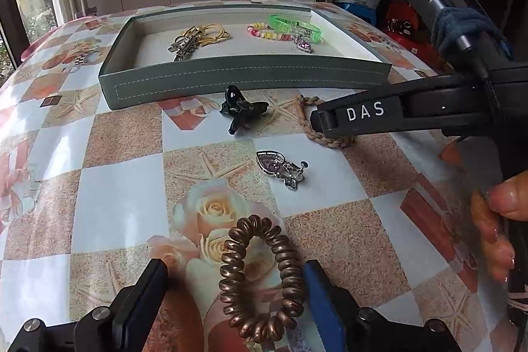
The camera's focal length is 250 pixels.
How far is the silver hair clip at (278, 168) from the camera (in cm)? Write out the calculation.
True span ≈ 3.1 cm
Edges: (257, 161), (303, 177)
Apparent span = √((303 − 257)² + (177 − 161)²) = 49 px
Distance from the camera = focal length × true span ÷ apparent span = 250 × 3.1 ÷ 49 = 15.8 cm
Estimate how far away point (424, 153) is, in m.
0.182
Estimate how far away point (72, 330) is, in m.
0.066
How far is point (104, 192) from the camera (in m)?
0.150
